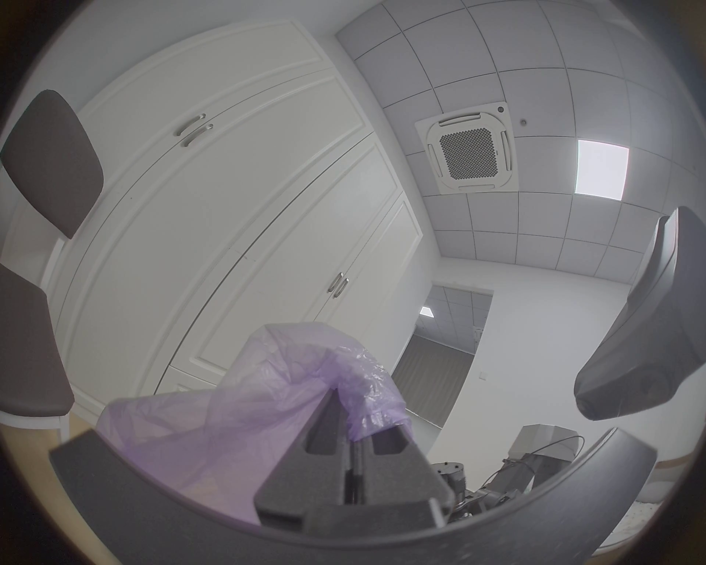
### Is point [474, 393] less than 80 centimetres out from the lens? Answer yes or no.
No.

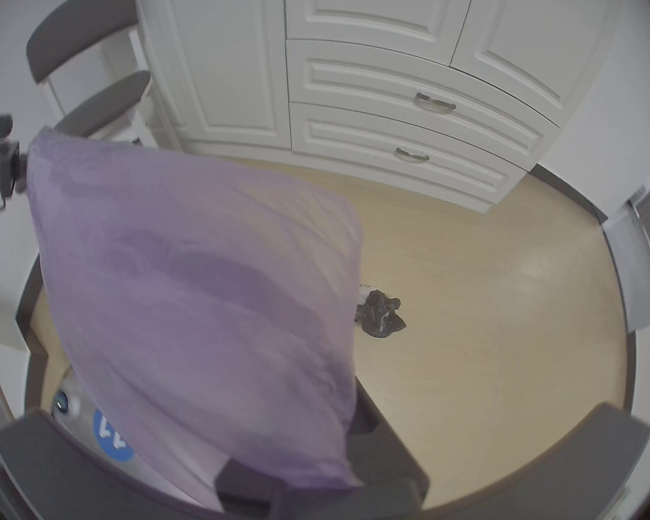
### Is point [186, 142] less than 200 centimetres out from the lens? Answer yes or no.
Yes.

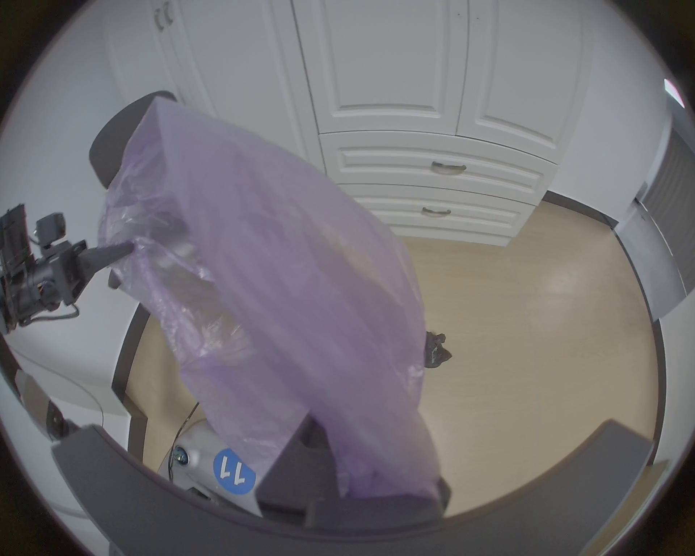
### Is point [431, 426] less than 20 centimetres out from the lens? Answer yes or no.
No.

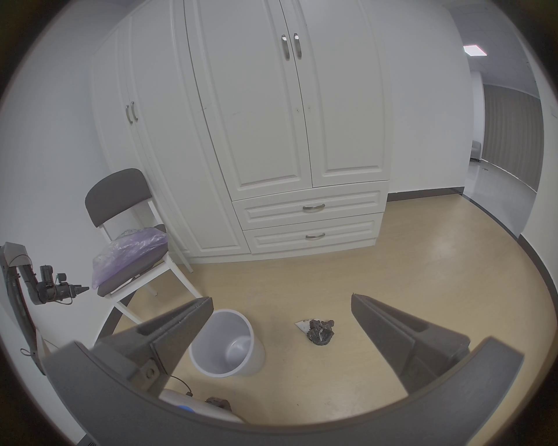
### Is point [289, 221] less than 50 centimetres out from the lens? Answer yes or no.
No.

